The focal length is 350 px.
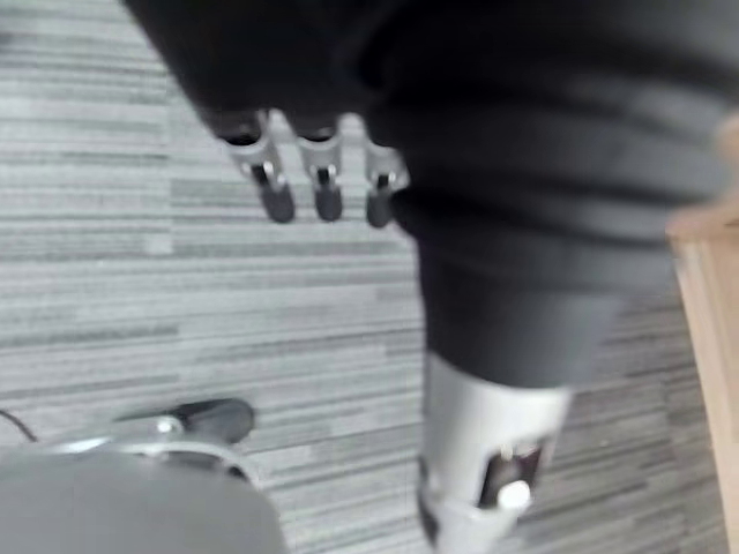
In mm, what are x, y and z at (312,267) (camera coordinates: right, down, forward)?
(-111, -28, 581)

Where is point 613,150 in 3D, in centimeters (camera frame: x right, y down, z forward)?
(3.0, -1.7, 4.5)

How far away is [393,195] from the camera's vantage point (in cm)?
6.4

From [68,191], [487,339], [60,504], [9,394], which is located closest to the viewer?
[487,339]

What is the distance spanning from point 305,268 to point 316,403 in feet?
0.713

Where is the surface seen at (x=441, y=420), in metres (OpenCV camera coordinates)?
(0.014, 0.030, 0.077)

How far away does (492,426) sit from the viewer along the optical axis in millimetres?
74

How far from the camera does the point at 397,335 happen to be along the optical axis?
60.0cm

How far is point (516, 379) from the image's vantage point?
0.070 metres

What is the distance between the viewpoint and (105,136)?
0.531 meters

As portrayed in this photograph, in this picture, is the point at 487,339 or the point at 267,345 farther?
the point at 267,345

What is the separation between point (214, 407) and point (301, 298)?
200 millimetres

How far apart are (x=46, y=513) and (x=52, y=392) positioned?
43.6 centimetres

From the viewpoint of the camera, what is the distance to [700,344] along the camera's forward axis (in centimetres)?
79.1

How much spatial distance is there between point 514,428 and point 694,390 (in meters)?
0.988

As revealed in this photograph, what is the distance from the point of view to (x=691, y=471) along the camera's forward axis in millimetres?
730

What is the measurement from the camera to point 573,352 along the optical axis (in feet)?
0.232

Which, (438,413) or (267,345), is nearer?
(438,413)

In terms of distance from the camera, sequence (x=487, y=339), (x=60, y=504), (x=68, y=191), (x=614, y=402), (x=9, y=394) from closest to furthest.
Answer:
(x=487, y=339)
(x=60, y=504)
(x=9, y=394)
(x=68, y=191)
(x=614, y=402)

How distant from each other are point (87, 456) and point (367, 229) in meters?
0.494

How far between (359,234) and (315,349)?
0.210 m

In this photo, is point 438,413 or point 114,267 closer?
point 438,413

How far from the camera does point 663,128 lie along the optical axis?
0.148ft
